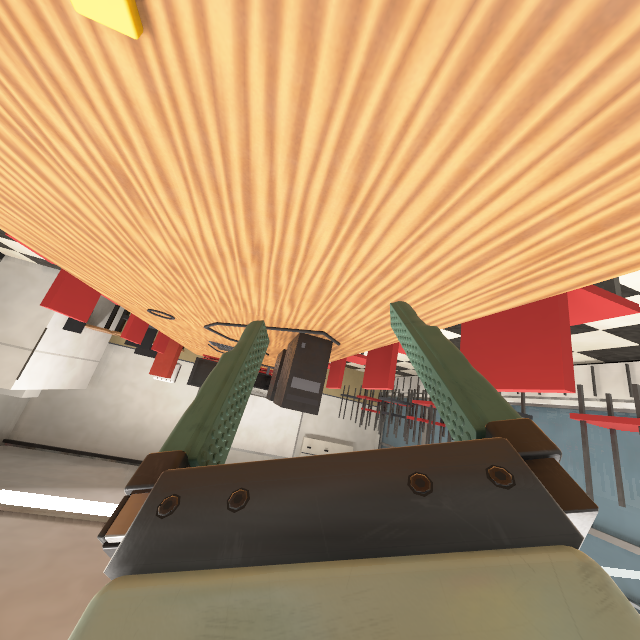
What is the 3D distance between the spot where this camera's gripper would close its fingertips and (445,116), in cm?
35.4

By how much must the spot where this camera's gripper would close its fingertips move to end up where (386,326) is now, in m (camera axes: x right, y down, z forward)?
(0.292, 0.027, 0.979)

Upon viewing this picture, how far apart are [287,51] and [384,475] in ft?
1.443

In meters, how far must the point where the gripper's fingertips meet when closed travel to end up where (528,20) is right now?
0.358

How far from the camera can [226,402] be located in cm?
10.0

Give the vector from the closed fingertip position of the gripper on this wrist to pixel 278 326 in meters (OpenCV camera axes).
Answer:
(-0.258, 0.038, 1.401)

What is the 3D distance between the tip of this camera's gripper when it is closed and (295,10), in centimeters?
35.0

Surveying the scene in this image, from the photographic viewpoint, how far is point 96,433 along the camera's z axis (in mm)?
5555

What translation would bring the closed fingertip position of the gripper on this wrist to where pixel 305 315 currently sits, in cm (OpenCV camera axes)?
(-7.6, -2.4, 108.3)

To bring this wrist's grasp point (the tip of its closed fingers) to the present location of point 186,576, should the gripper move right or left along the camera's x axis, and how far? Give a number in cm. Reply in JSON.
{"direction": "left", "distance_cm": 2.7}

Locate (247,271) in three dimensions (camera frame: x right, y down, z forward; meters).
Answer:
(-0.260, -0.174, 0.919)

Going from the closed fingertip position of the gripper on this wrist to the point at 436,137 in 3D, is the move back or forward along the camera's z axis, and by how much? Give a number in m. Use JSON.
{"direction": "forward", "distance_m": 0.194}

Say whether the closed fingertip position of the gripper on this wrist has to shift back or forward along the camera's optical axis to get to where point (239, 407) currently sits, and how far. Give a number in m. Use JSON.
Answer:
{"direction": "back", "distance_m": 0.056}

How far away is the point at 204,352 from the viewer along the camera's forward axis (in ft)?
14.112

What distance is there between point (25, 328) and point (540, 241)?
19.619ft

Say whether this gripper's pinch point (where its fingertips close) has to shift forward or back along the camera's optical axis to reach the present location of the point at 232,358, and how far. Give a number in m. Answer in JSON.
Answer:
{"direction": "back", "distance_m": 0.042}

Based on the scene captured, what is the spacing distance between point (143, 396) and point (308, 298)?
6.626m

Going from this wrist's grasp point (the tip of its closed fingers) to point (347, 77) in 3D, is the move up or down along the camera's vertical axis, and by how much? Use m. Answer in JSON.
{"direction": "up", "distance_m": 0.304}

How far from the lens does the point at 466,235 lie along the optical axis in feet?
1.726

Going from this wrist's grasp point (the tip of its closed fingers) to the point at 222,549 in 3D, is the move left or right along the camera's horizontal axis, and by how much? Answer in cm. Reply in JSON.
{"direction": "left", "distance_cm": 2.2}
